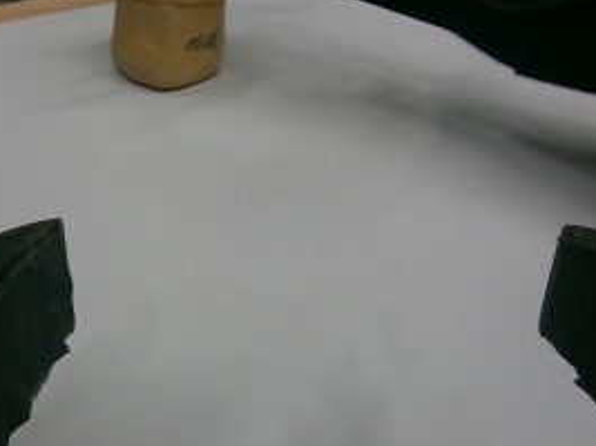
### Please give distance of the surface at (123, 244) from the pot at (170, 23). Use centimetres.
17.1

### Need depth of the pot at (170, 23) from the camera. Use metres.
0.314

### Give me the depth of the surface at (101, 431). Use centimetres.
15.2

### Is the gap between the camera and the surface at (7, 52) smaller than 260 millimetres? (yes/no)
No.

